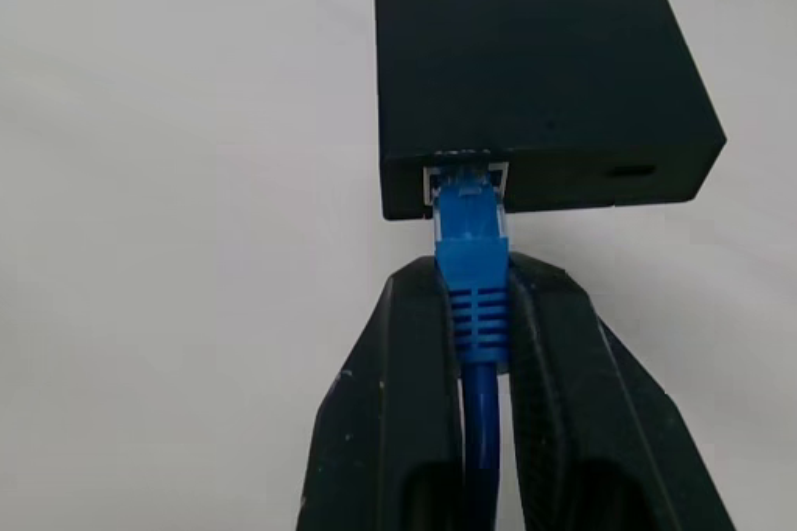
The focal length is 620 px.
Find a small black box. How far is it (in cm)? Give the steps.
Pixel: (556, 75)
Endpoints: (379, 101), (700, 81)
Apparent size = √((700 - 379)² + (101 - 81)²) = 322 px
Real size ≈ 5.4 cm
Depth = focal length · real size / apparent size = 620 · 5.4 / 322 = 10.4 cm
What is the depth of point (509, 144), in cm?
9.5
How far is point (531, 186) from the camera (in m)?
0.10
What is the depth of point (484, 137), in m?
0.10
